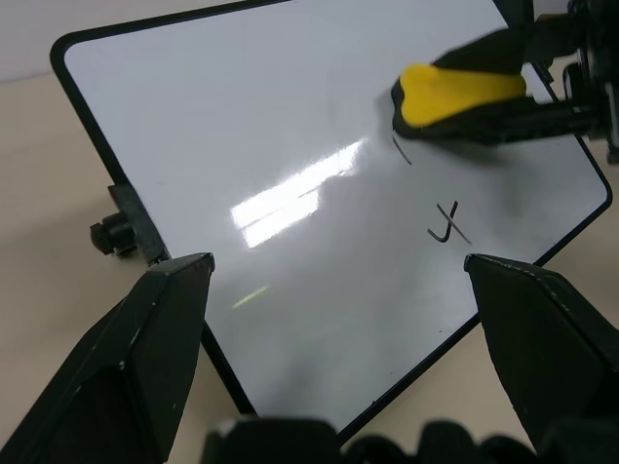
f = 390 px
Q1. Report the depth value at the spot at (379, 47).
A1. 21.4 centimeters

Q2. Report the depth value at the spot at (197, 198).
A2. 15.6 centimeters

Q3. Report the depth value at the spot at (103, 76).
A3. 15.6 centimeters

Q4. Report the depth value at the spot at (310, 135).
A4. 18.3 centimeters

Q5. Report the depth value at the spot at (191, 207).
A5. 15.4 centimeters

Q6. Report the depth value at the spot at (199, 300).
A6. 9.7 centimeters

